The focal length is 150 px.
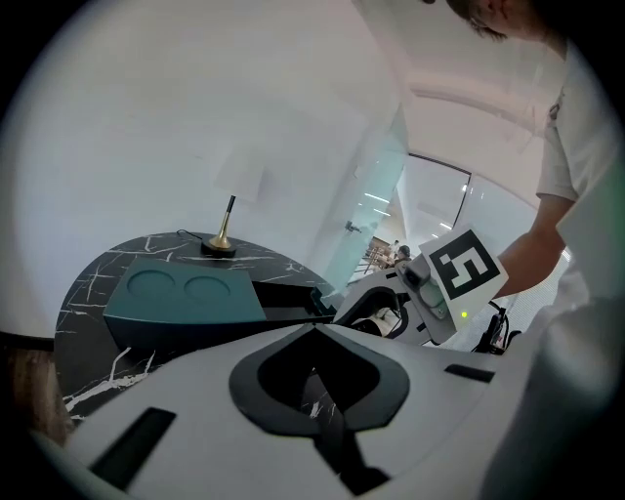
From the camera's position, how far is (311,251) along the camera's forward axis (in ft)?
3.695

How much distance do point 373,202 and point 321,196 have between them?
0.701m

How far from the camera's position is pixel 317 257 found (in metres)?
1.214

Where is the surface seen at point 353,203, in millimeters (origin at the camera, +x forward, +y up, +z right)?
(1206, 407, 339)

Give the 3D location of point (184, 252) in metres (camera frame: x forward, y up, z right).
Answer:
(0.374, -0.005, -0.405)

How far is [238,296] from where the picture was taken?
0.249 m

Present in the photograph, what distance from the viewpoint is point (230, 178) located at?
1.309 feet

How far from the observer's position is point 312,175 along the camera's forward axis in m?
0.827

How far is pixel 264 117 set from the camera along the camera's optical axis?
1.601 feet

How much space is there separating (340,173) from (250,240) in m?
0.762

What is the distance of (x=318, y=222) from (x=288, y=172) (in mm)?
426

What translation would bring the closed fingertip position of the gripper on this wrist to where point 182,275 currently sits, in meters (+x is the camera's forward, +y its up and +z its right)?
(0.106, 0.008, -0.249)

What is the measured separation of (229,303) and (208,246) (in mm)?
322

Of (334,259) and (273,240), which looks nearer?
(273,240)

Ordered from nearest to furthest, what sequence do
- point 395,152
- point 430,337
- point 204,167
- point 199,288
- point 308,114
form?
1. point 430,337
2. point 199,288
3. point 204,167
4. point 308,114
5. point 395,152

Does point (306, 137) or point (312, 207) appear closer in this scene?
point (306, 137)

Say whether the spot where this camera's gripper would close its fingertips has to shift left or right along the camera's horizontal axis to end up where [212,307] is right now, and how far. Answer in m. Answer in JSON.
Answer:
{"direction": "left", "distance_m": 0.168}

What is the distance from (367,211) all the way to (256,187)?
1.159 metres

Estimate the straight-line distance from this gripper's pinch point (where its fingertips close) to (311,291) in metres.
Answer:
0.373

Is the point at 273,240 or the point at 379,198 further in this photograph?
the point at 379,198

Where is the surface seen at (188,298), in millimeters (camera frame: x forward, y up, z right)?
(186, -75, -197)

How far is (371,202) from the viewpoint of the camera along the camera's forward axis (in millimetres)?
1352

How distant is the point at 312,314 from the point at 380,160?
1.411m

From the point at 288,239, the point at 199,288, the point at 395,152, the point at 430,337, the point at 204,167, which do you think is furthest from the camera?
the point at 395,152

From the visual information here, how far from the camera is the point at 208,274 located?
0.258m

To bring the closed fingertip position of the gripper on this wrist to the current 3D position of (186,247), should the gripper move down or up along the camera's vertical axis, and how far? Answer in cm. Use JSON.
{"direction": "up", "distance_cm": 6.5}

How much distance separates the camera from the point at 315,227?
41.12 inches
